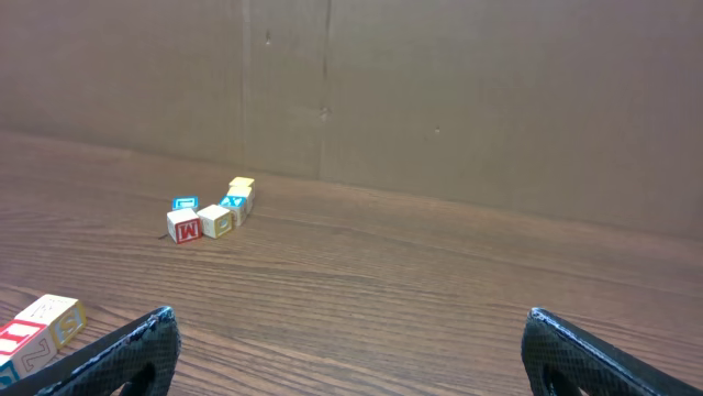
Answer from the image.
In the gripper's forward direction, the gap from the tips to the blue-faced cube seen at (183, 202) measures fourteen inches.
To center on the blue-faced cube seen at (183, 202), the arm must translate left.
